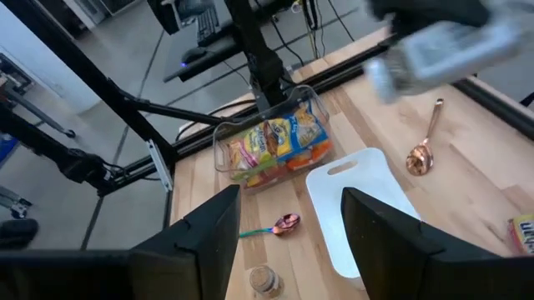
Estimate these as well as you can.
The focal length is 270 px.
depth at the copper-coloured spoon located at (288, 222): 51.2 cm
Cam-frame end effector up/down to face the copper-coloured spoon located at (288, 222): down
